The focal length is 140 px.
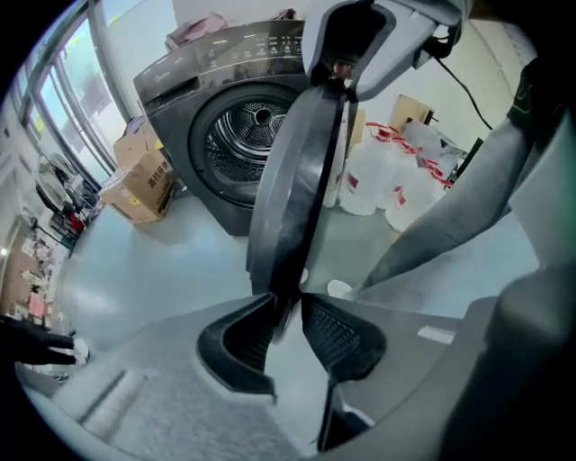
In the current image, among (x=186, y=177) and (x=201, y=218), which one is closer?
(x=186, y=177)

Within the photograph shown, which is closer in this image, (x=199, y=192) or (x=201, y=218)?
(x=199, y=192)

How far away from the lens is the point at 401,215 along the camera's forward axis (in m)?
0.77

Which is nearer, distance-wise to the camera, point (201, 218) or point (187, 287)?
point (187, 287)

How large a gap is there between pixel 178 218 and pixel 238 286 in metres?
0.78

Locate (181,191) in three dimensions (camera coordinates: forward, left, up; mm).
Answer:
(1084, 1020, 354)

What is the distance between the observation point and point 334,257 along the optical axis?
0.73 meters

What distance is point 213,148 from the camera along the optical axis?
1.234 feet

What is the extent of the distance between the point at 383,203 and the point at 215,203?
1.05 m

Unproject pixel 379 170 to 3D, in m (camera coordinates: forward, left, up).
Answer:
(0.615, -0.488, 0.308)

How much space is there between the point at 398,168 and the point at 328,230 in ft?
1.80

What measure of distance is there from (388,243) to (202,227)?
1246 millimetres

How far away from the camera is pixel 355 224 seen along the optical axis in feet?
2.74

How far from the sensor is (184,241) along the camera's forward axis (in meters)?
0.80

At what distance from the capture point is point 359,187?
724 mm

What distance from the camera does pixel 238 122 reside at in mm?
345

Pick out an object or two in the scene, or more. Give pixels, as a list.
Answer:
- bare drum [252,135]
- door [296,171]

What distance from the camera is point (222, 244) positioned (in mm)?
770
